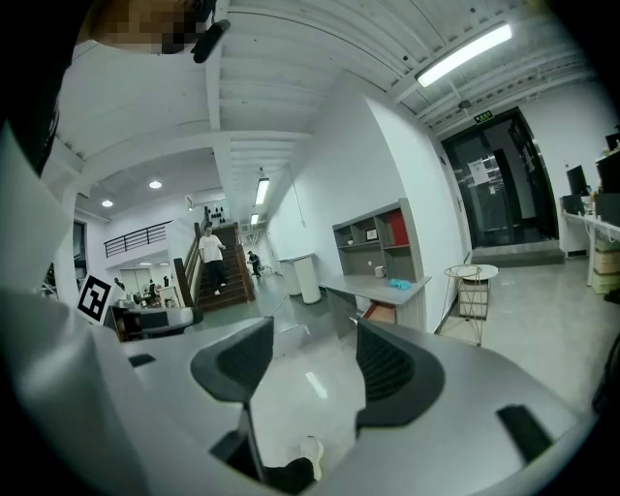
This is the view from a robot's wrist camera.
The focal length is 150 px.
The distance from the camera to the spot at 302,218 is 2.75 metres.
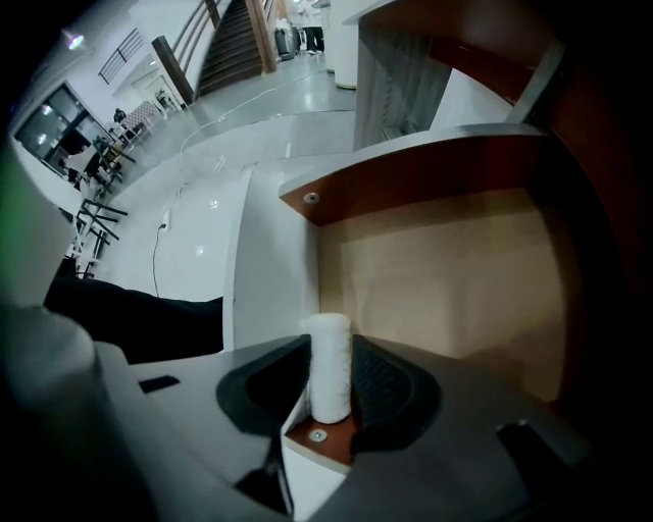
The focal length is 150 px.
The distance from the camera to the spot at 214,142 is 0.69 metres.
